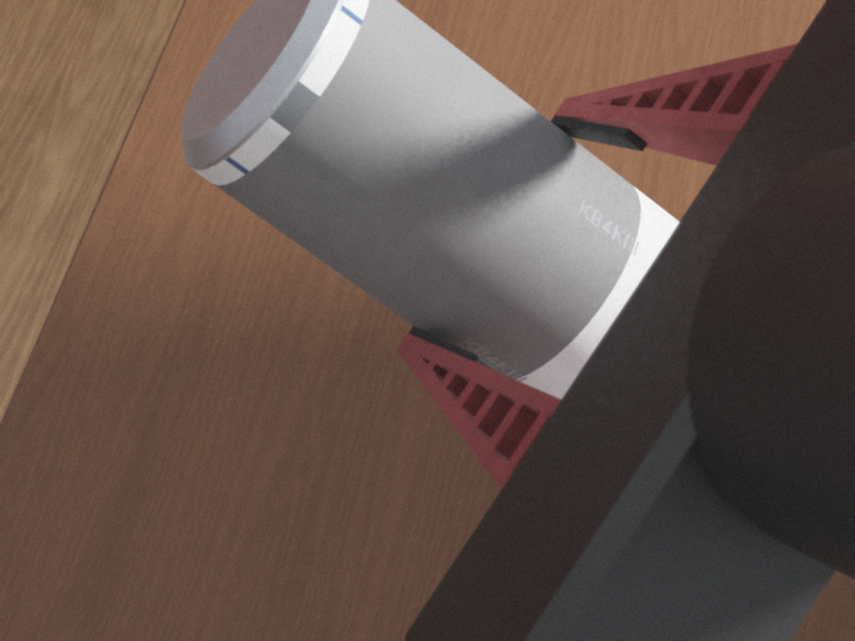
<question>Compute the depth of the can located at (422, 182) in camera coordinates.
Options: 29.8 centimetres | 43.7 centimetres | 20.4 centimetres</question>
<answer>43.7 centimetres</answer>
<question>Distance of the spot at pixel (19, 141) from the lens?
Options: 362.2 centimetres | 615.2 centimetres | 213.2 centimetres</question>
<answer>213.2 centimetres</answer>
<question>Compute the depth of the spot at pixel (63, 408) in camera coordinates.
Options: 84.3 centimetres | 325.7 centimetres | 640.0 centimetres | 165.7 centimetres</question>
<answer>84.3 centimetres</answer>
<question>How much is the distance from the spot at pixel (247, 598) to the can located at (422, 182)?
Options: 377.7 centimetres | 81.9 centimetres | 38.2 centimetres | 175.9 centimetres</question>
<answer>38.2 centimetres</answer>
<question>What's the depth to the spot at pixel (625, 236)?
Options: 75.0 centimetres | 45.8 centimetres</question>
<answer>45.8 centimetres</answer>
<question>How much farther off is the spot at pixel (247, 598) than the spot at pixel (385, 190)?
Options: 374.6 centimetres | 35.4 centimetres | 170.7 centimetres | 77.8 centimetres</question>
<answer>35.4 centimetres</answer>
